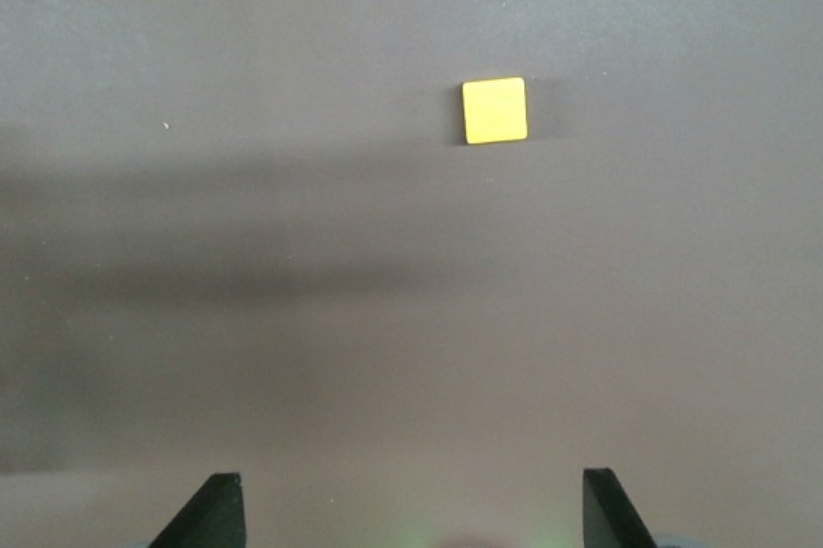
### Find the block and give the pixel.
493,111

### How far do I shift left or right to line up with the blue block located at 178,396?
No blue block in this image

